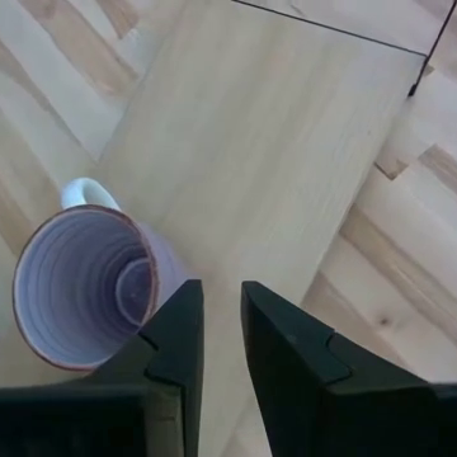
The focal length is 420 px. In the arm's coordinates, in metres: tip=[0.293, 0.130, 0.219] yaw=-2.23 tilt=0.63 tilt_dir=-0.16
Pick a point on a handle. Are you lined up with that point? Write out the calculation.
Handle: at (83, 192)
Where the gripper would land if lowered straight down: (305, 303)
Error right in the picture ≈ -0.121 m
Error up in the picture ≈ 0.066 m
Picture right, in the arm's axes = (cos(yaw), sin(yaw)) = (cos(-2.23), sin(-2.23)) = (-0.612, -0.790)
Picture up, in the arm's axes = (-sin(yaw), cos(yaw)) = (0.790, -0.612)
Move = error right * picture right + error up * picture up = -0.121 * (-0.612, -0.790) + 0.066 * (0.790, -0.612) = (0.126, 0.055) m
New position = tip + move = (0.293, 0.130) + (0.126, 0.055) = (0.419, 0.185) m
Length of the move = sqrt(0.126^2 + 0.055^2) = 0.137 m
Lined up (within 0.02 m)? 0.137 >= 0.02, so no
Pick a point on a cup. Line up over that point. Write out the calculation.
Cup: at (99, 273)
Where the gripper would land if lowered straight down: (305, 303)
Error right in the picture ≈ -0.132 m
Error up in the picture ≈ 0.019 m
Picture right, in the arm's axes = (cos(yaw), sin(yaw)) = (cos(-2.23), sin(-2.23)) = (-0.612, -0.790)
Picture up, in the arm's axes = (-sin(yaw), cos(yaw)) = (0.790, -0.612)
Move = error right * picture right + error up * picture up = -0.132 * (-0.612, -0.790) + 0.019 * (0.790, -0.612) = (0.096, 0.093) m
New position = tip + move = (0.293, 0.130) + (0.096, 0.093) = (0.389, 0.223) m
Length of the move = sqrt(0.096^2 + 0.093^2) = 0.134 m
Already lined up (within 0.02 m)? 0.134 >= 0.02, so no
